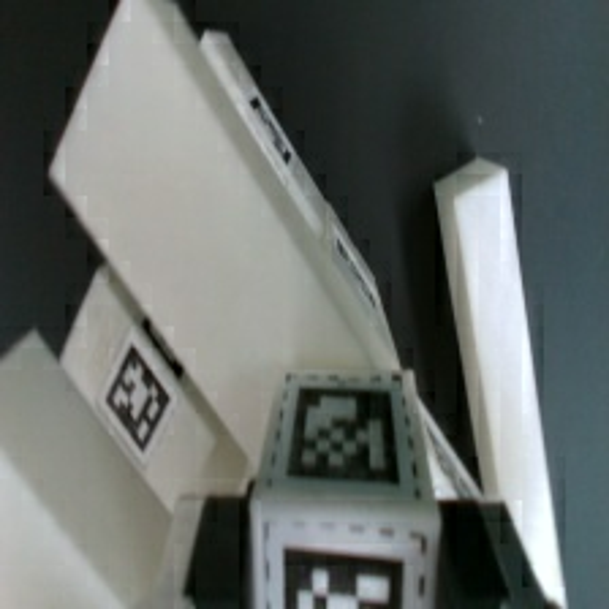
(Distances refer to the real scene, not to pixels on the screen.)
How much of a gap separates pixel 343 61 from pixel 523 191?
85 mm

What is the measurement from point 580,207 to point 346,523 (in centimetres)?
17.3

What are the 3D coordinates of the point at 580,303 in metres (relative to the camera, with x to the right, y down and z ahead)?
(0.124, 0.001, 0.197)

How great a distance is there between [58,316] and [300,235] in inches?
6.13

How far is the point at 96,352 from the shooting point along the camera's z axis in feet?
0.57

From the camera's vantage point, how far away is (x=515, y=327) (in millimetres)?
167

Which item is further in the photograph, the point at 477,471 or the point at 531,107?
the point at 477,471

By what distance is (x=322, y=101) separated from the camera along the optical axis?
0.19 meters

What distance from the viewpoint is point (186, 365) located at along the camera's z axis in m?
0.10

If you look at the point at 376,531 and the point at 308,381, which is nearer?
the point at 376,531

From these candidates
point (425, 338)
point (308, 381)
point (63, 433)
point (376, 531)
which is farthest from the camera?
point (425, 338)

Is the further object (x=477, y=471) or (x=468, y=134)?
(x=477, y=471)

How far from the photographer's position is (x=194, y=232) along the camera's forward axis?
94 millimetres

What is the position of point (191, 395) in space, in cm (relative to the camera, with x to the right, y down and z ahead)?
(-4.9, 2.3, 18.0)

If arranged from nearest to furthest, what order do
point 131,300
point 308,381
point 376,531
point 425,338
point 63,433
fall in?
1. point 376,531
2. point 308,381
3. point 63,433
4. point 131,300
5. point 425,338

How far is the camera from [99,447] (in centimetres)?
13.1

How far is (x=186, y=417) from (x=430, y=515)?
0.13m

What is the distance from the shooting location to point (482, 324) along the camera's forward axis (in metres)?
0.17

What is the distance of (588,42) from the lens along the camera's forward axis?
0.18 meters

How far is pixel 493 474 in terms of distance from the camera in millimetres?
181

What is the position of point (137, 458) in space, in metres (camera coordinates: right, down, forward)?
(-0.072, 0.037, 0.181)

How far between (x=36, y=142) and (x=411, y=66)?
0.17m

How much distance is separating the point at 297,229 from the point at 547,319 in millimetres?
150
